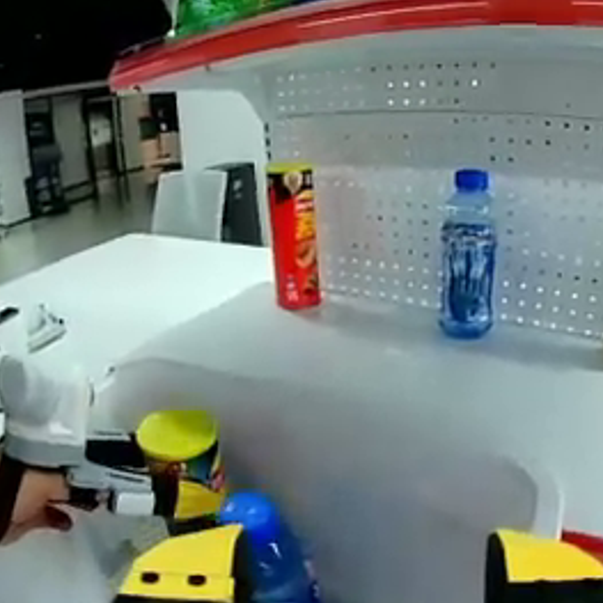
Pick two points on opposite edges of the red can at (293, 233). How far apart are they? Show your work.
Actual size ≈ 20.9 cm
Endpoints: (288, 165), (299, 309)
Size in the image = √((299 - 288)² + (309 - 165)²) = 144 px
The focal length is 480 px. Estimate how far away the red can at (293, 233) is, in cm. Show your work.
Depth = focal length × actual size / size in the image = 480 × 20.9 / 144 = 69.7 cm
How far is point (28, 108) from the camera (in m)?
5.207
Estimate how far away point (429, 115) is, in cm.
62.0
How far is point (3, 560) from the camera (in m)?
0.276
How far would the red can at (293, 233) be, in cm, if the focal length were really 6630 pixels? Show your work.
Depth = focal length × actual size / size in the image = 6630 × 20.9 / 144 = 962.3 cm
